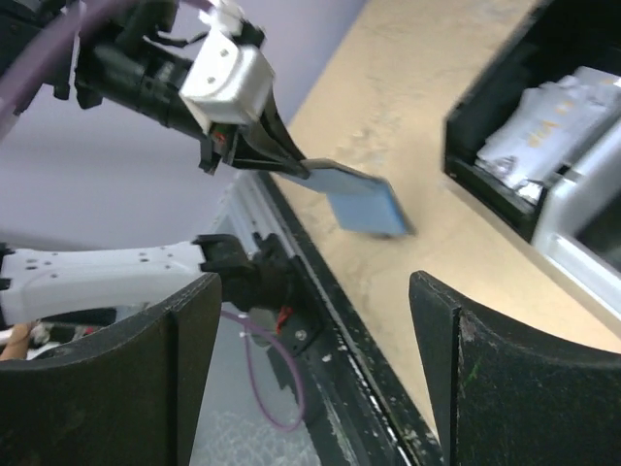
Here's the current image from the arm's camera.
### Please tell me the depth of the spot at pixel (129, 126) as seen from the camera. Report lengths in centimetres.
61.3 cm

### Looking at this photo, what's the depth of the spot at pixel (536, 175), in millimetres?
332 mm

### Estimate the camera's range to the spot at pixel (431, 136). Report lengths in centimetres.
45.1 cm

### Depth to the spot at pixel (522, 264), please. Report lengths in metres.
0.345 m

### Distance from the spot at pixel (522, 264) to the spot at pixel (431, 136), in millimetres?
187 mm

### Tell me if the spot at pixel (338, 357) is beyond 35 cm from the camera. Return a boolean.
True

